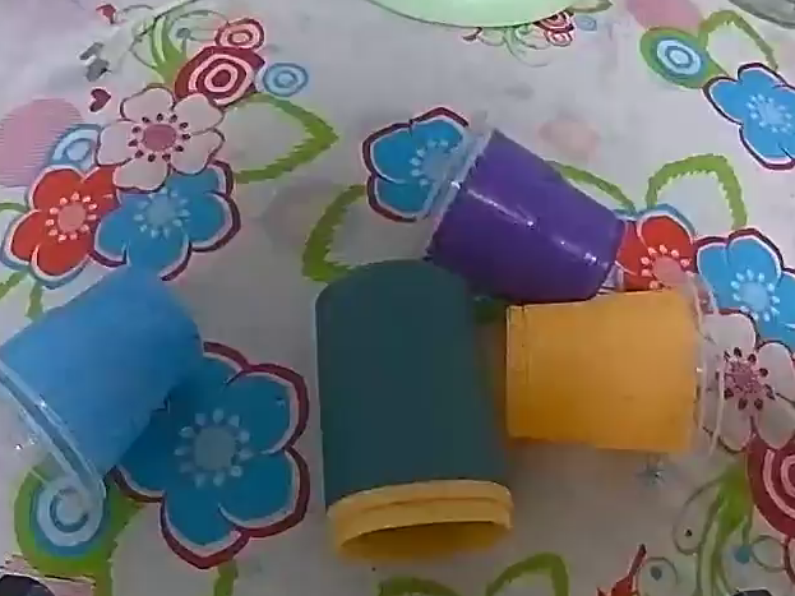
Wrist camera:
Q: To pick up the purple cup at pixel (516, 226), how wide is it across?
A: 7.6 cm
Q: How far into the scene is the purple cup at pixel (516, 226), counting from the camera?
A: 31.1 cm
